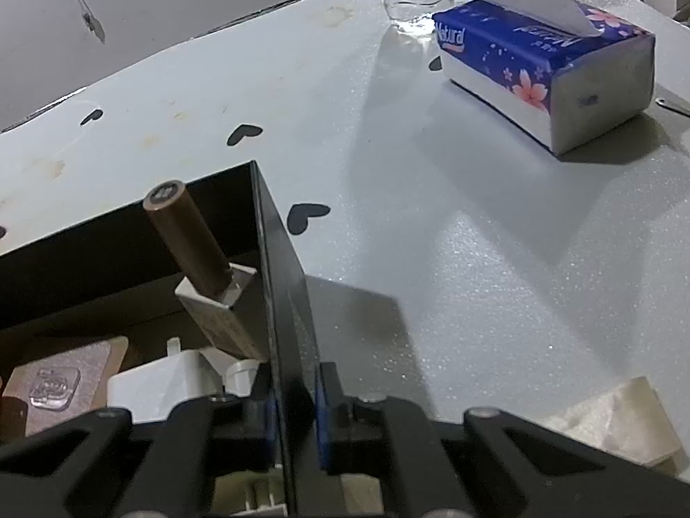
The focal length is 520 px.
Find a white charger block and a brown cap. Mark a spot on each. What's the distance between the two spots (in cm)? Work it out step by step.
White charger block: at (151, 388), depth ≈ 18.9 cm
Brown cap: at (171, 209), depth ≈ 17.2 cm
Gap across the image ≈ 6.9 cm
Depth gap = 18.9 - 17.2 = 1.7 cm
Distance = √(gap across the image² + depth gap²) = √(6.9² + 1.7²) = 7.1 cm
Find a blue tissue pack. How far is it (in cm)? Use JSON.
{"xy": [565, 86], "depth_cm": 22.5}
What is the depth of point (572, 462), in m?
0.066
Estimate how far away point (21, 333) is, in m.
0.251
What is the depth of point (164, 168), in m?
0.369
